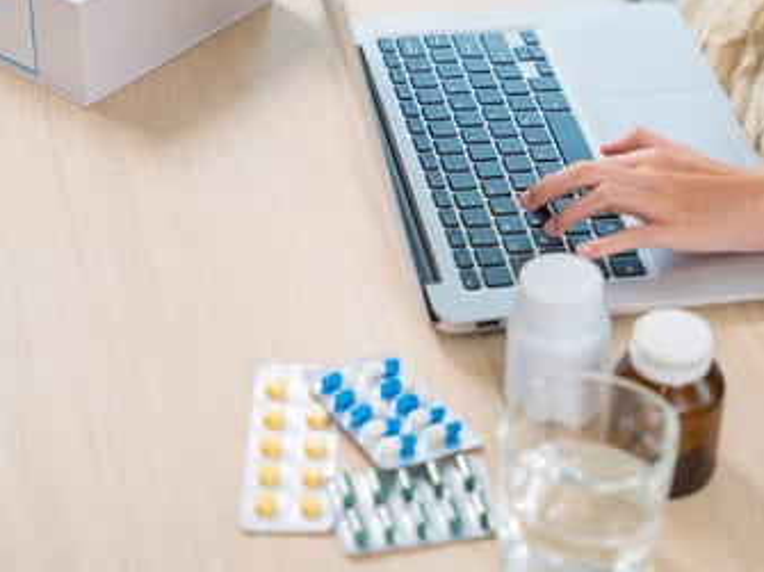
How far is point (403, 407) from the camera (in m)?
0.861
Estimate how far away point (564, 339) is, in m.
0.813
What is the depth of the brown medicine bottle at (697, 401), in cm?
80.6
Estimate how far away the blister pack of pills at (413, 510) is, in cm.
81.7
